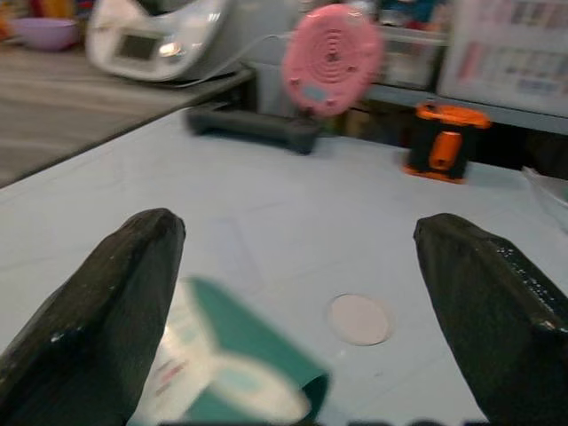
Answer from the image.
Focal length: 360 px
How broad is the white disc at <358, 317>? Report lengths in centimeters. Around 4.6 centimeters
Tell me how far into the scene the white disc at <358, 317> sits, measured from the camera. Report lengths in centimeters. Around 27.2 centimeters
